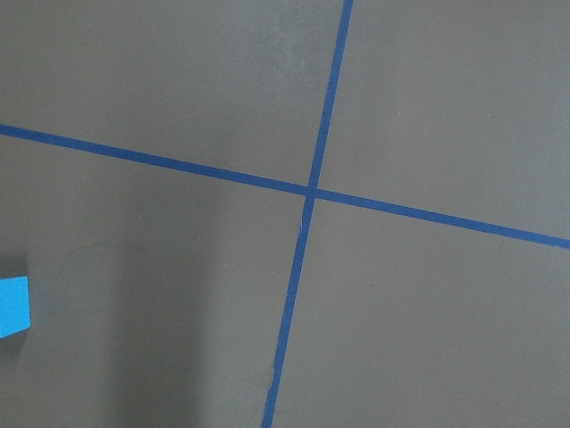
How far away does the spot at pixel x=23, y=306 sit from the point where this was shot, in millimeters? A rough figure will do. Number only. 398
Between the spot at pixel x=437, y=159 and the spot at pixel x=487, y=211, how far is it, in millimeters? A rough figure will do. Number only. 80
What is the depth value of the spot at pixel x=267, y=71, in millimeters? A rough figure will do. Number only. 440
